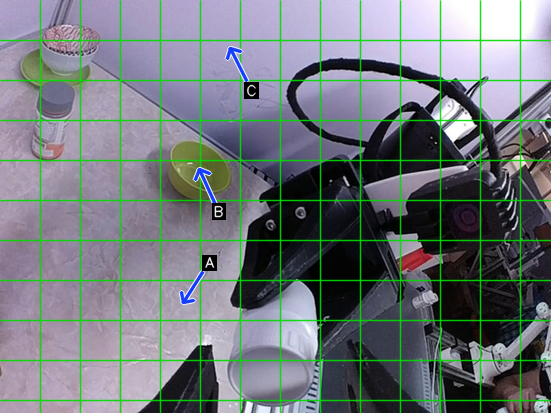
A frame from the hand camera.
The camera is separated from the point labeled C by 574 mm.
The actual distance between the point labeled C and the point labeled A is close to 499 mm.
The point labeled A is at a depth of 383 mm.
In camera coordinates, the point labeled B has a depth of 531 mm.
